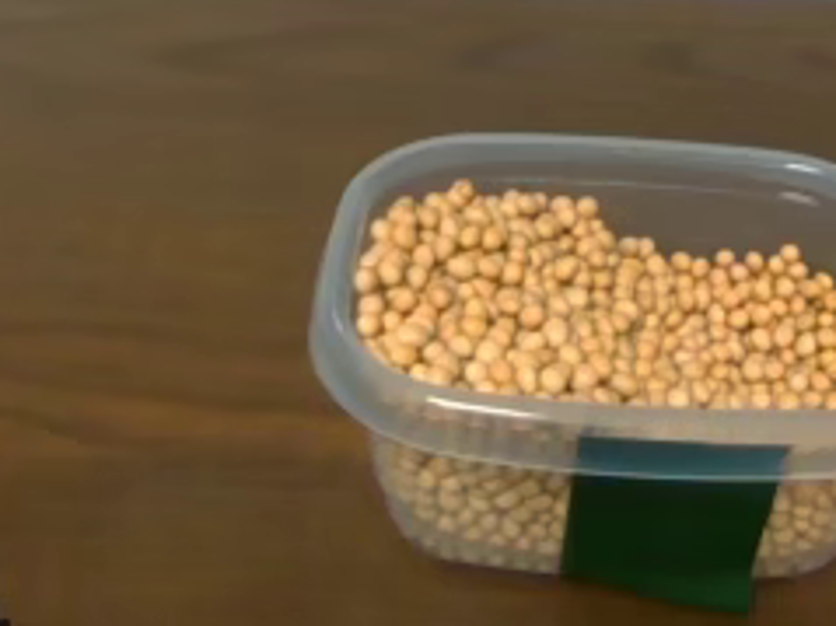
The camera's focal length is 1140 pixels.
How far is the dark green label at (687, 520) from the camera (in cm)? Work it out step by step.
Physical span ≈ 4.7 cm
Opposite edges: (572, 505), (762, 531)
Span in the image = √((762 - 572)² + (531 - 505)²) = 192 px
Depth = focal length · physical span / span in the image = 1140 · 4.7 / 192 = 27.9 cm
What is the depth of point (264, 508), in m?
0.307
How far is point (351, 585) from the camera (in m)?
0.288
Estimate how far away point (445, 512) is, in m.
0.277
